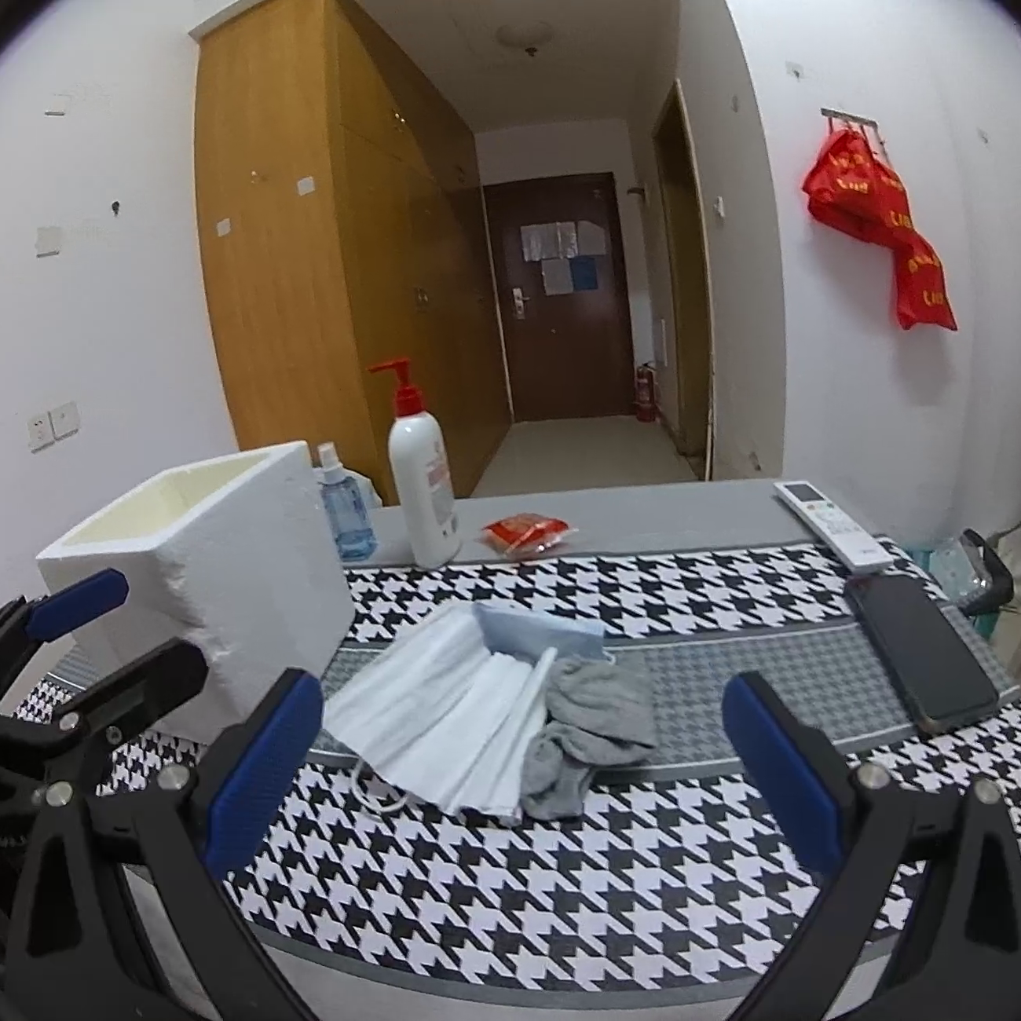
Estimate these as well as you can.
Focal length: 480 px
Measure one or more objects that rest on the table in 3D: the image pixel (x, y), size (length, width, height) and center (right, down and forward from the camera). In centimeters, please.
1. gray cloth: [601, 715]; [8.2, 6.3, 3.6]; [4.4, 12.2, 22.9] cm

